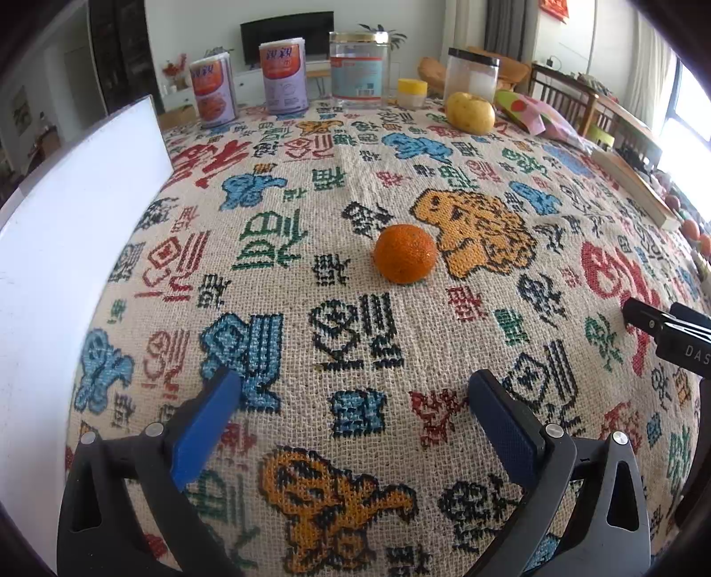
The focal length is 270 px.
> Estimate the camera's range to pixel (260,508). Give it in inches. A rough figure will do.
approx. 3 in
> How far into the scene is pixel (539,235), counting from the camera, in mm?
approx. 165 mm
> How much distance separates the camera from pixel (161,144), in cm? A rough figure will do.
approx. 21 cm
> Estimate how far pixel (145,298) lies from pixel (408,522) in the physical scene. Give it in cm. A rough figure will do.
approx. 18 cm
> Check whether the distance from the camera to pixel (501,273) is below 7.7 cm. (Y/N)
N
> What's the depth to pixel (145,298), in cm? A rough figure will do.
approx. 14 cm
